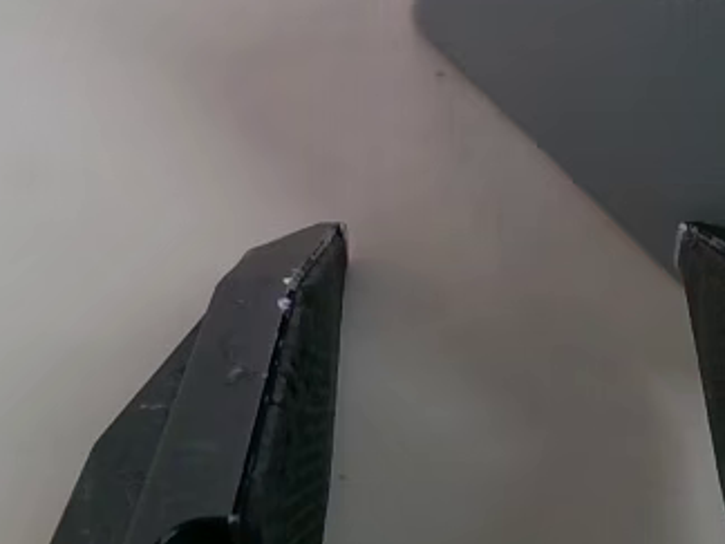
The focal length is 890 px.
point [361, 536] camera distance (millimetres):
90
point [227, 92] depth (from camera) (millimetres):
112
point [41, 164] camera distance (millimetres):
106
